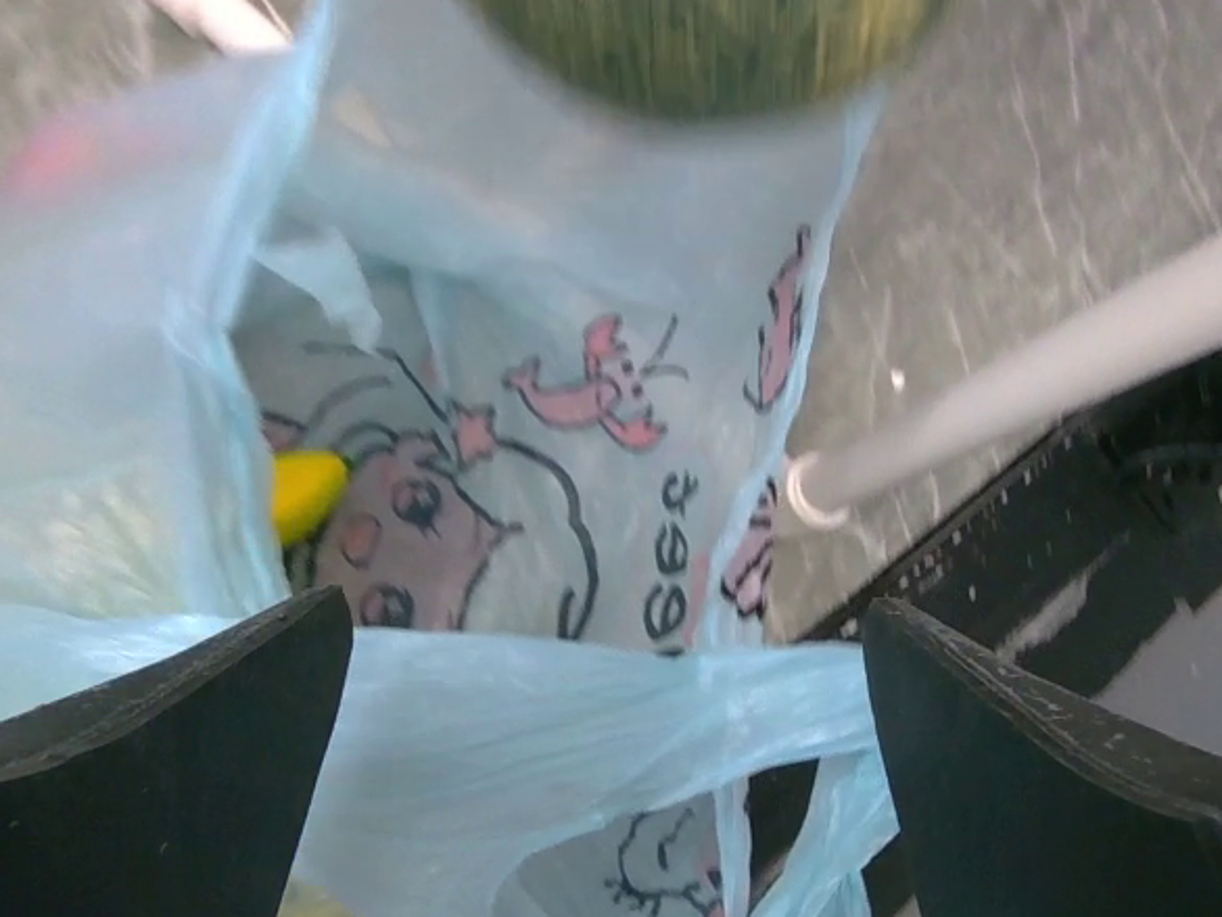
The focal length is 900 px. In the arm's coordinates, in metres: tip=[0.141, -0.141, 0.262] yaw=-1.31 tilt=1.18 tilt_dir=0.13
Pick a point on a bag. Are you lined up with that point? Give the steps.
Bag: pixel (504, 272)
Spot straight below the gripper: (443, 698)
Offset right in the image ~ 0.008 m
Offset up in the image ~ 0.175 m
Image right, in the arm's axes = (cos(yaw), sin(yaw)) = (cos(-1.31), sin(-1.31)) = (0.258, -0.966)
Image up, in the arm's axes = (-sin(yaw), cos(yaw)) = (0.966, 0.258)
Move = offset right * image right + offset up * image up = 0.008 * (0.258, -0.966) + 0.175 * (0.966, 0.258) = (0.171, 0.037) m
Target = tip + move = (0.141, -0.141) + (0.171, 0.037) = (0.312, -0.104) m
Length of the move = sqrt(0.171**2 + 0.037**2) = 0.175 m
Lined up (within 0.02 m)? 0.175 >= 0.02, so no
